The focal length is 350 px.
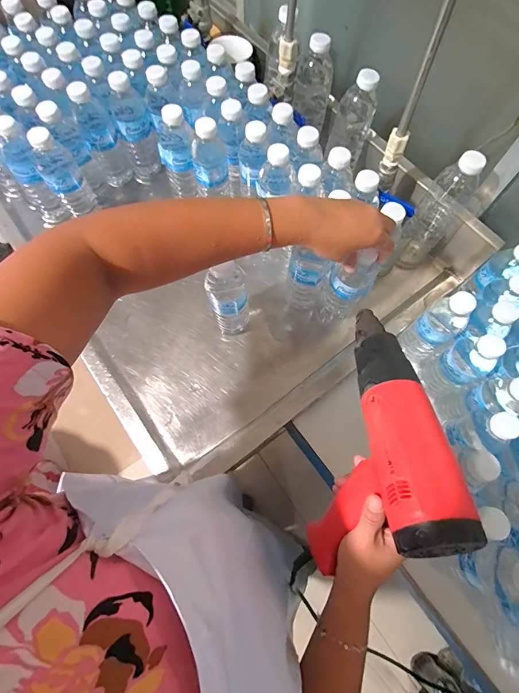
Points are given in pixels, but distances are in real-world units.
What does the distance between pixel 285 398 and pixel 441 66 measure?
0.546 m

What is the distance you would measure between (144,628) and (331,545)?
0.231m

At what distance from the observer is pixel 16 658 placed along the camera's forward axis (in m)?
0.156

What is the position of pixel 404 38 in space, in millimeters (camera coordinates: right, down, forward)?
(255, -542, 624)

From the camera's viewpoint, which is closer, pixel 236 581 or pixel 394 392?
pixel 236 581

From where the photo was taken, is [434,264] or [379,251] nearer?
[379,251]

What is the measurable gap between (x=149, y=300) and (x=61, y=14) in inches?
20.95

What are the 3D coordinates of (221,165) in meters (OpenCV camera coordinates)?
(-0.061, -0.296, 0.580)

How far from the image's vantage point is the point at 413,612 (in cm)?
111.5

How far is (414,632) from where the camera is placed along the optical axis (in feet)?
3.653

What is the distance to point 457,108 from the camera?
556mm

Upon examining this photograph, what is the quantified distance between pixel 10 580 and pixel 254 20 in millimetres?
1086

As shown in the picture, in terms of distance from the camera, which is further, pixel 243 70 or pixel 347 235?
pixel 243 70

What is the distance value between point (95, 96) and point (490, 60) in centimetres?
62.5

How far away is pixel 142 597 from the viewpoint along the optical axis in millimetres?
215

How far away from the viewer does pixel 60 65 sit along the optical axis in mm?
627

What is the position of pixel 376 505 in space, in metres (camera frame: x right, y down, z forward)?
(0.109, 0.148, 0.330)

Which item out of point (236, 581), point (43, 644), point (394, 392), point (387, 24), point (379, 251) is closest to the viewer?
point (43, 644)

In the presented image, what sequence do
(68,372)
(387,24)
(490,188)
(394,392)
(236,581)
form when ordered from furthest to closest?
(387,24) → (490,188) → (394,392) → (236,581) → (68,372)

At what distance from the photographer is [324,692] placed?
32.9cm

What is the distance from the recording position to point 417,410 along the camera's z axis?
33.9 centimetres

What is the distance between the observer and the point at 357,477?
376 mm
